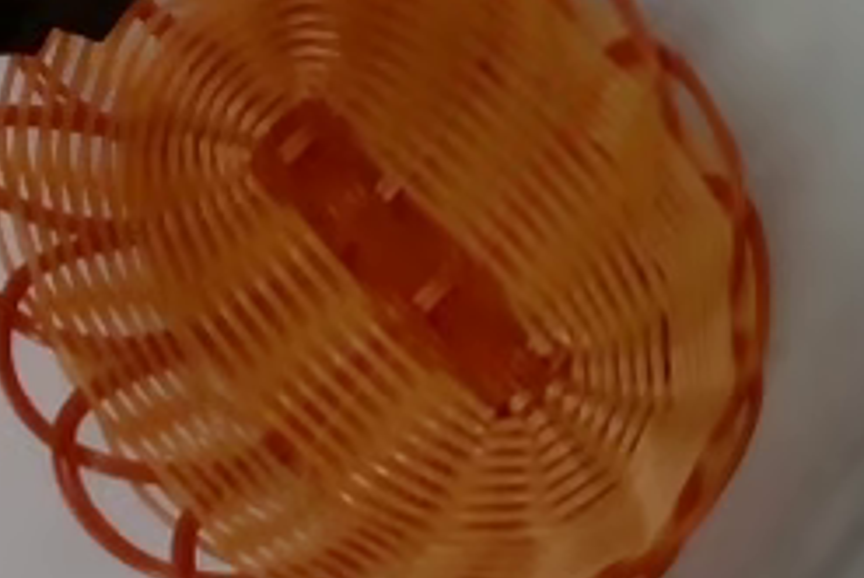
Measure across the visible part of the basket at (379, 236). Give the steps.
Physical size ≈ 12.5 cm
Edges: (24, 419), (668, 51)
Size in the image = √((668 - 24)² + (419 - 51)²) = 742 px
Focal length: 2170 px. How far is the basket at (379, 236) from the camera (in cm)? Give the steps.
Distance from the camera = focal length · physical size / size in the image = 2170 · 12.5 / 742 = 36.6 cm
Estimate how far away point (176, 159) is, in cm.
34.6
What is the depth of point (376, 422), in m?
0.34
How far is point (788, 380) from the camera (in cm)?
35.5
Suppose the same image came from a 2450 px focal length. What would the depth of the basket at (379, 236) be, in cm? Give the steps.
Distance from the camera = focal length · physical size / size in the image = 2450 · 12.5 / 742 = 41.3 cm
